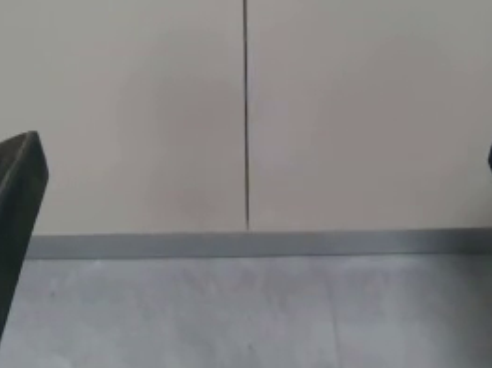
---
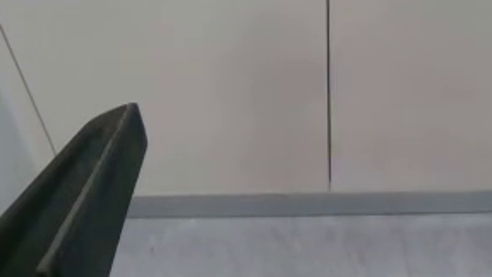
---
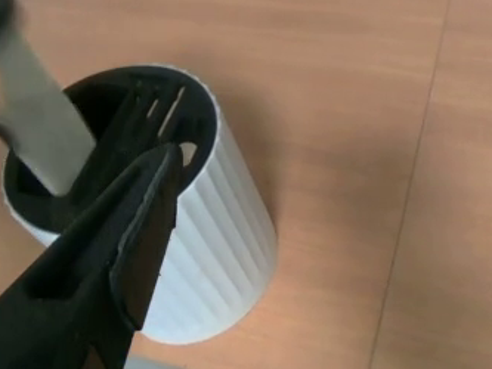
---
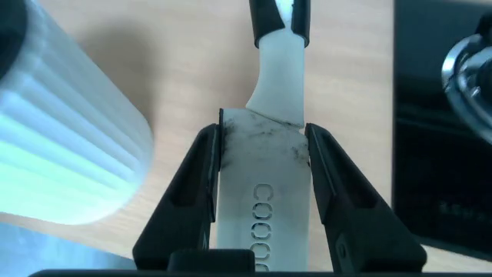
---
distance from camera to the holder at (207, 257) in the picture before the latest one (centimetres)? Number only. 35.4
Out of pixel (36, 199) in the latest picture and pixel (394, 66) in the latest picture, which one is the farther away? pixel (394, 66) in the latest picture
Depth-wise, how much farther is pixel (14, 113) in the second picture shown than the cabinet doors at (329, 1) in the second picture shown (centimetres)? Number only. 15.2
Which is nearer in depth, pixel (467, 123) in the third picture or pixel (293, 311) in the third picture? pixel (293, 311) in the third picture
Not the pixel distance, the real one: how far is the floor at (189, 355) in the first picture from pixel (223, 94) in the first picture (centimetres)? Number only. 39.0
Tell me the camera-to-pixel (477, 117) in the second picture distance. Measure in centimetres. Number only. 77.5
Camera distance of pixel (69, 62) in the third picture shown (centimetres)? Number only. 75.4
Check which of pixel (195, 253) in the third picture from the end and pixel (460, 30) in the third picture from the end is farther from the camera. pixel (195, 253) in the third picture from the end
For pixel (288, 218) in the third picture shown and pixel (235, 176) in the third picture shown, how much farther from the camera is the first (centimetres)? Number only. 16.1
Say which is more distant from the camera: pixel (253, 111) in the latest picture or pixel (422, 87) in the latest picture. pixel (422, 87) in the latest picture
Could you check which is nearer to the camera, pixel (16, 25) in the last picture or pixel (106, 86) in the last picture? pixel (16, 25) in the last picture
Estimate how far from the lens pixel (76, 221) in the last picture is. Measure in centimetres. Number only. 28.8
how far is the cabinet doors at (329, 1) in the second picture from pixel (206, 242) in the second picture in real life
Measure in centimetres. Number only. 49.8
